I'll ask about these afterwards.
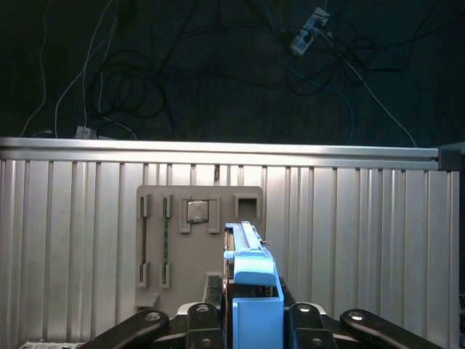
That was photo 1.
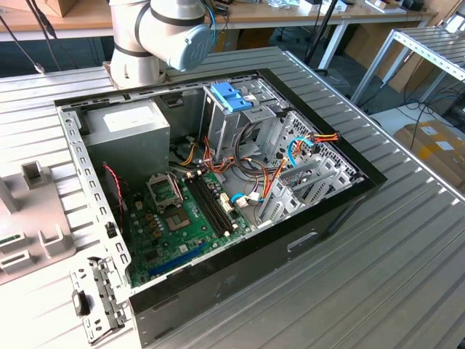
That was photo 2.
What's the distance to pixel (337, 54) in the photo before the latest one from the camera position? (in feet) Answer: about 4.4 ft
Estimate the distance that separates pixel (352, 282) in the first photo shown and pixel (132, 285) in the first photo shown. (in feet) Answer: about 1.2 ft
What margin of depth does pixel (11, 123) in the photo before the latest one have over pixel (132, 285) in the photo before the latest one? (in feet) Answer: about 2.8 ft
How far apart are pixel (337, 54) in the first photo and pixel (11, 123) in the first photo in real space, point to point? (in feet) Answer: about 5.1 ft
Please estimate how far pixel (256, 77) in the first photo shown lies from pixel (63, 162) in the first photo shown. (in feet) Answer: about 3.4 ft
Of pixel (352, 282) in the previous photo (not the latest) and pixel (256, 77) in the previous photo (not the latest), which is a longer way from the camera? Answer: pixel (256, 77) in the previous photo (not the latest)
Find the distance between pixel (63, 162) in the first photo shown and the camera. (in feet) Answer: about 1.6 ft
